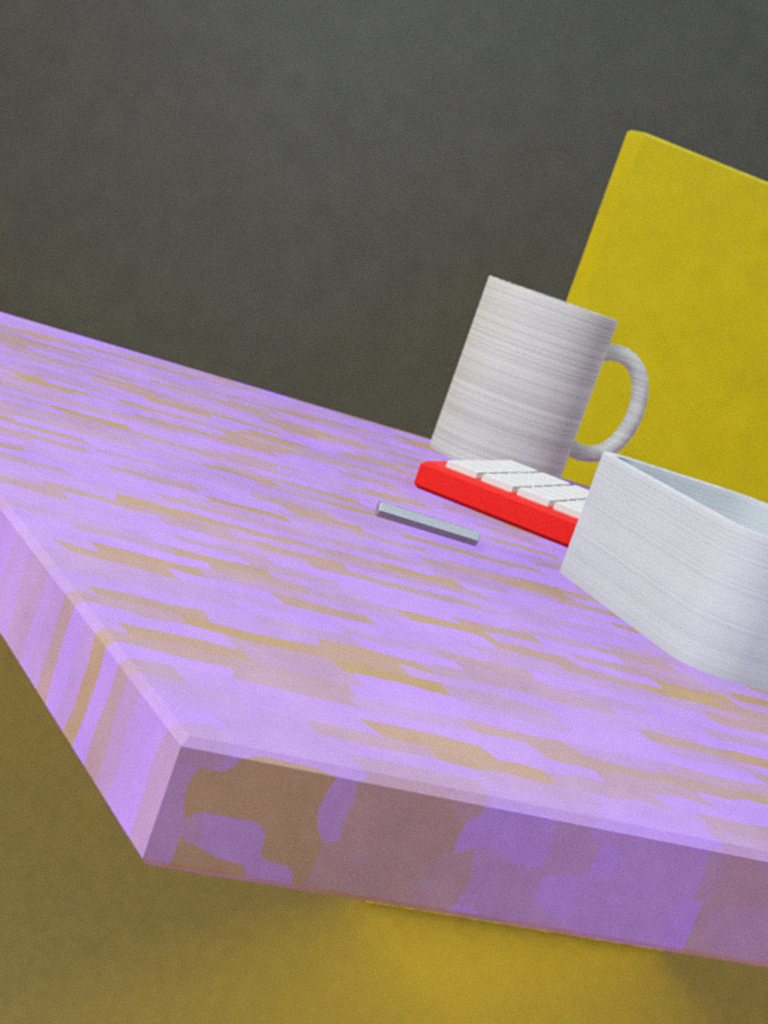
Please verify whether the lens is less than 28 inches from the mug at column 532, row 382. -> no
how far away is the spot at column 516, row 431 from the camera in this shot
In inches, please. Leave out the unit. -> 42.6
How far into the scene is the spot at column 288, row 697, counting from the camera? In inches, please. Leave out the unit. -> 18.0
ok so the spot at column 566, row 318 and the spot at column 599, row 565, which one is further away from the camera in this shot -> spot at column 566, row 318
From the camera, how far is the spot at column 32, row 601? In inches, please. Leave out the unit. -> 20.2
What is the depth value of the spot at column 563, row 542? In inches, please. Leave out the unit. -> 35.0
